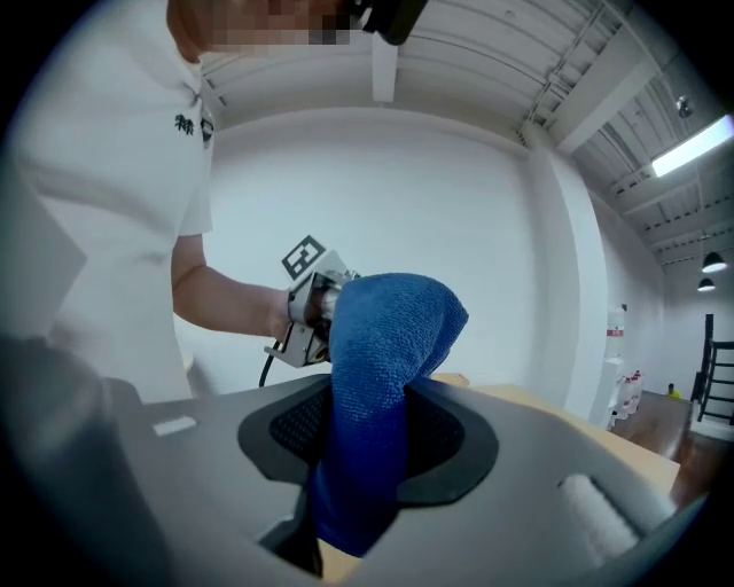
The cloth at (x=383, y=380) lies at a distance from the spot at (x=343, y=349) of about twenty-eight millimetres.
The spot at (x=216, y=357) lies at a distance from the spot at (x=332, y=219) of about one thousand one hundred sixteen millimetres.
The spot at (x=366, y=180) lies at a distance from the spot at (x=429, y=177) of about three hundred eighty-four millimetres.
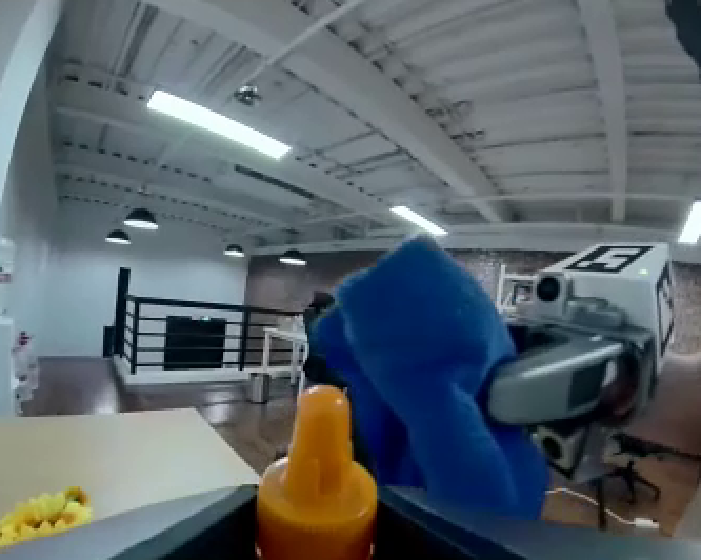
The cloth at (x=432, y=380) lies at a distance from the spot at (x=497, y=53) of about two thousand six hundred forty-nine millimetres.
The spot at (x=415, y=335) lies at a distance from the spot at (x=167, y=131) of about three thousand eight hundred fifty-three millimetres.
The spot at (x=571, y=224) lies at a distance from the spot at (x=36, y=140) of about six thousand two hundred seventeen millimetres.
